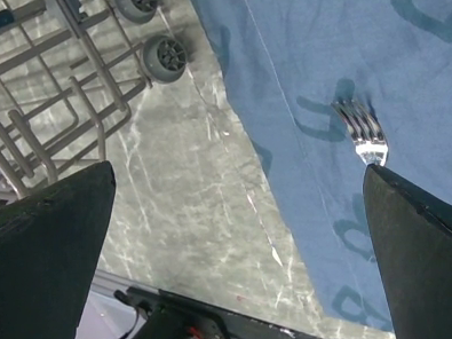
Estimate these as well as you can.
Q1. Do you know how far the fingertips are from the fork at [362, 125]? No need to be exact.
A1. Roughly 6 inches.

